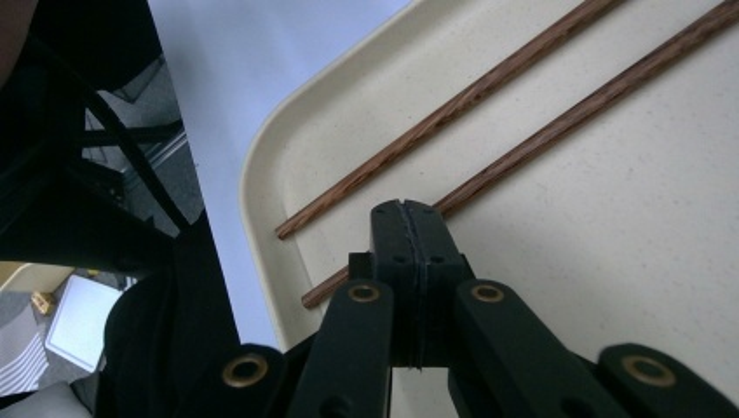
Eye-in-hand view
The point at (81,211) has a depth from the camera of 287 mm.
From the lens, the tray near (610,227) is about 94 mm away.
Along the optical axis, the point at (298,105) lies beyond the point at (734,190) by 54 mm.
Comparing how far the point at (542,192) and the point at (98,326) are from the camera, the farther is the point at (98,326).
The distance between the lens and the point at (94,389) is 258 mm.
